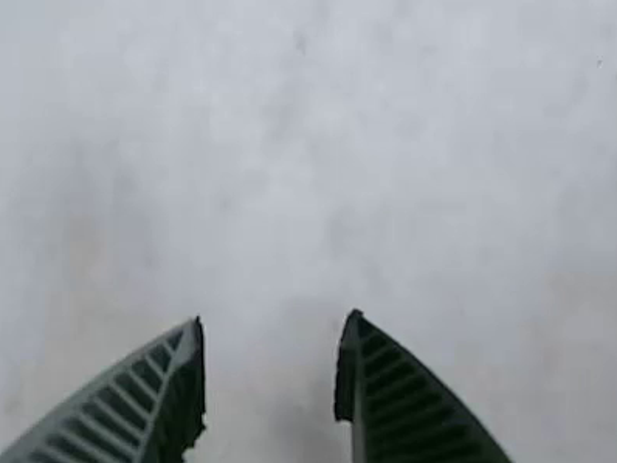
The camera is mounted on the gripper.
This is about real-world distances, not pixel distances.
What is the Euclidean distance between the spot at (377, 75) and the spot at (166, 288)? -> 2.6 inches
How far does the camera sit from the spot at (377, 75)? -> 5.8 inches
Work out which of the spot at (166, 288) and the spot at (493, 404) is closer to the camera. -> the spot at (493, 404)
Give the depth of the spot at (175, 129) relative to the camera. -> 6.4 inches
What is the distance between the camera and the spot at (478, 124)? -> 5.5 inches
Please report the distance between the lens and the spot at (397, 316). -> 5.4 inches
